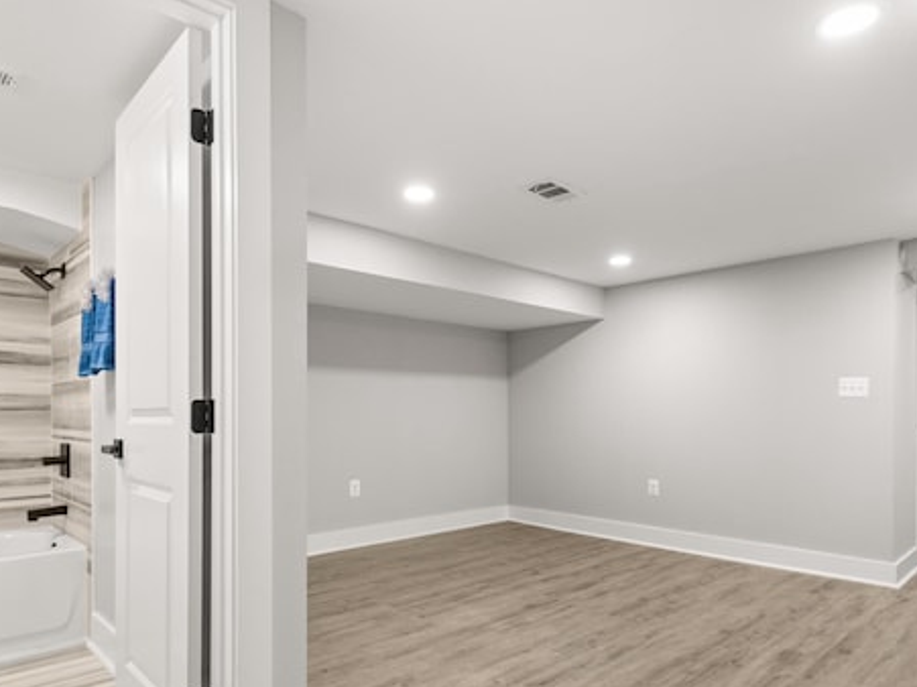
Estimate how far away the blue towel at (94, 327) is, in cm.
242.0
